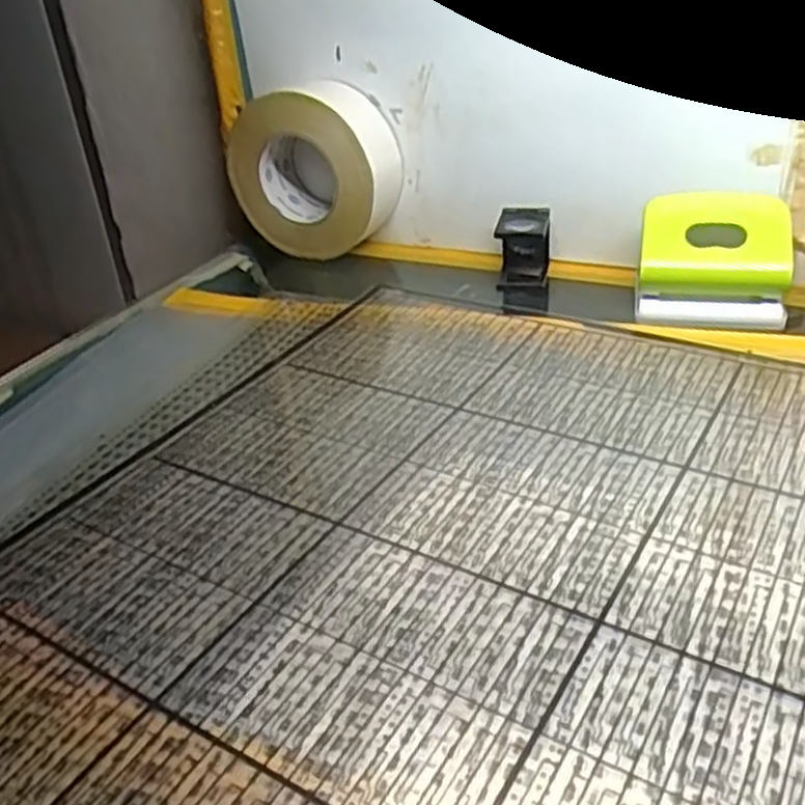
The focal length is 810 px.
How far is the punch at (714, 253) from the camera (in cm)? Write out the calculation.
Endpoints: (638, 261), (793, 261)
Physical size ≈ 10.7 cm
Size in pixels = 793 - 638 = 155 px
Depth = focal length × physical size / size in pixels = 810 × 10.7 / 155 = 55.9 cm
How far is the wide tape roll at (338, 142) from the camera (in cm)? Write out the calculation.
Endpoints: (324, 79), (323, 261)
Physical size ≈ 16.0 cm
Size in pixels = √((324 - 323)² + (261 - 79)²) = 182 px
Depth = focal length × physical size / size in pixels = 810 × 16.0 / 182 = 71.2 cm
